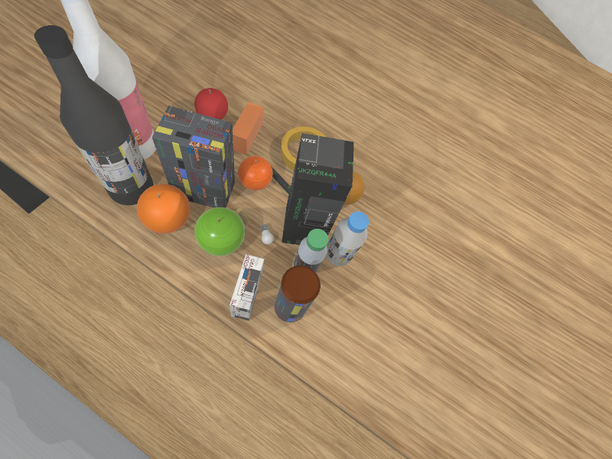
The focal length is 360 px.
The spot at pixel (138,141) or the bottle at (312,250), which one's closer? -> the bottle at (312,250)
The box at (246,287) or the spot at pixel (27,310), which one's closer? -> the box at (246,287)
The spot at pixel (98,411) or the spot at pixel (317,216), which one's closer? -> the spot at pixel (317,216)
The spot at pixel (239,154) or the spot at pixel (182,164), which one's closer? -> the spot at pixel (182,164)
From where this photo was taken, how far away is the spot at pixel (546,52)? -> 1012 mm
In the actual world, the box at (246,287) is how far from the spot at pixel (138,141)? -> 331 mm
The bottle at (312,250) and the spot at pixel (98,411): distance? -> 991 mm
